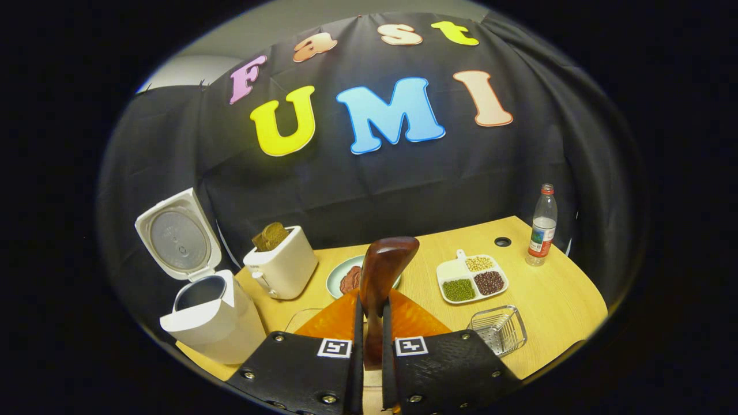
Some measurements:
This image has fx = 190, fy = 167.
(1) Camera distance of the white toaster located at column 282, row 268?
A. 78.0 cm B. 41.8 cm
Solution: B. 41.8 cm
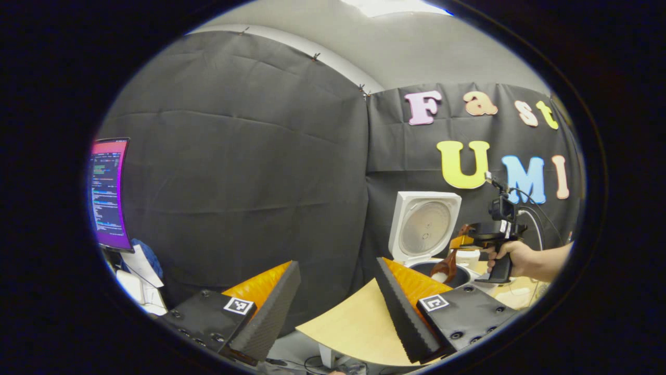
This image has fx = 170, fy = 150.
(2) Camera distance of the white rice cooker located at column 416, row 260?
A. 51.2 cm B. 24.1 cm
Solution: A. 51.2 cm
